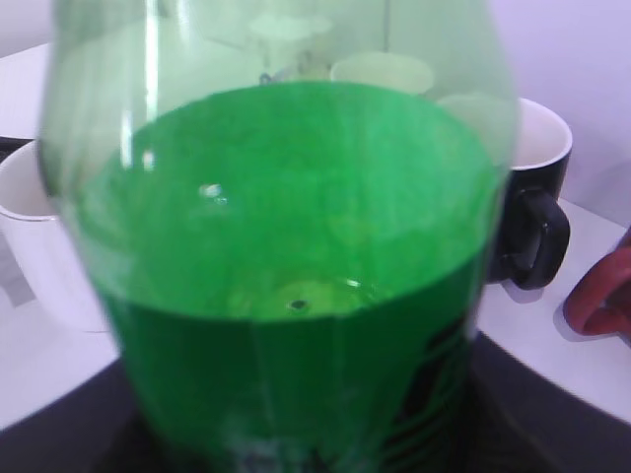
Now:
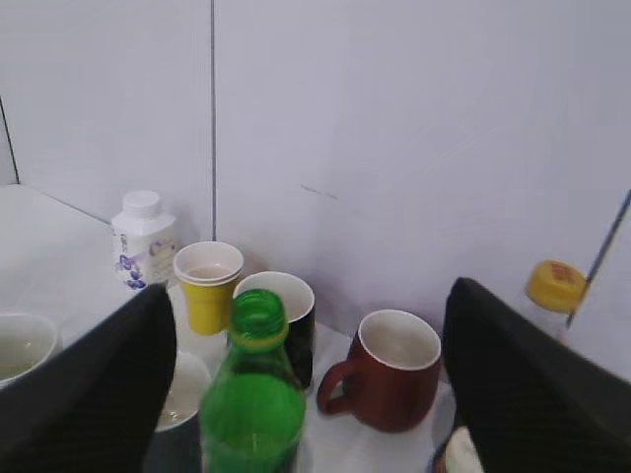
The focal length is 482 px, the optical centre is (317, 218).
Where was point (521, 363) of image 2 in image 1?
on the gripper
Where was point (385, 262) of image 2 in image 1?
out of view
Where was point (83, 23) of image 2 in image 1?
out of view
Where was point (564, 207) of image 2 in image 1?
out of view
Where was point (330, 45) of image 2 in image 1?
out of view
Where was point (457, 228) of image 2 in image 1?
out of view
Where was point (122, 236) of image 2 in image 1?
[263, 41]
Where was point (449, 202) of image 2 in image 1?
out of view
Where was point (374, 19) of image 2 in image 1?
out of view
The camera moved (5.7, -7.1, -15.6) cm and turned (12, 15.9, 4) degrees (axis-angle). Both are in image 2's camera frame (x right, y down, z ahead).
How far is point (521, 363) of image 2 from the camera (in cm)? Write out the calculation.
In image 1: it moves with the camera, so can't triangulate
Estimated depth ≈ 8.3 cm
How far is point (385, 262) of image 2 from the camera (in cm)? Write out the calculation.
In image 1: out of view, so can't triangulate
Estimated depth ≈ 49.2 cm
